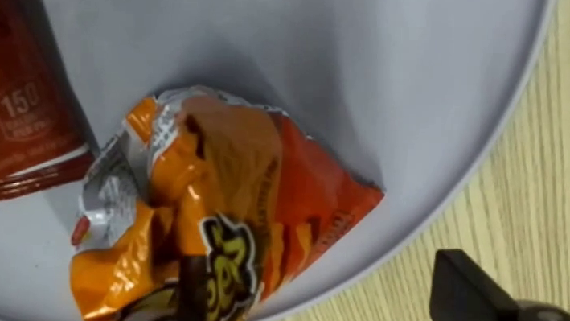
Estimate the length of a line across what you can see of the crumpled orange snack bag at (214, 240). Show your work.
Real span ≈ 7.2 cm
Opposite edges: (102, 151), (276, 290)
Apparent span = sqrt((276 - 102)^2 + (290 - 151)^2) = 223 px
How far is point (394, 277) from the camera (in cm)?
25.8
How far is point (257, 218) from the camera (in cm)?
16.7
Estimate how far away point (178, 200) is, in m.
0.159
